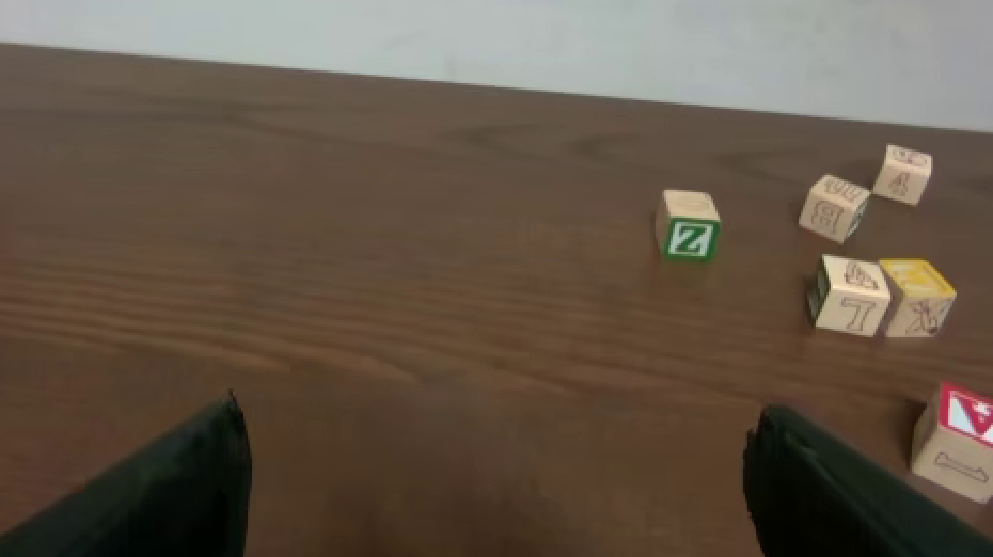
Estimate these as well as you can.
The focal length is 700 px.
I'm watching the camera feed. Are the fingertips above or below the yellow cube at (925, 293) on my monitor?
The fingertips appear below the yellow cube at (925, 293) in the photo.
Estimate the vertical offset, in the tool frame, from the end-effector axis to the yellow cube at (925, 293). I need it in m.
The gripper's vertical error to the yellow cube at (925, 293), expressed in its own frame, is 0.129 m down.
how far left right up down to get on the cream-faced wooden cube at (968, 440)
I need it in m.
Go 0.189 m to the right and 0.138 m down.
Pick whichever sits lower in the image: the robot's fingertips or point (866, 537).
Point (866, 537) is lower in the image.
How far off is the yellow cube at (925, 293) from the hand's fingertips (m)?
The gap is 0.340 m.
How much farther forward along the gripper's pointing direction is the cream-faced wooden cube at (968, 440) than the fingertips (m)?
Approx. 0.134 m.
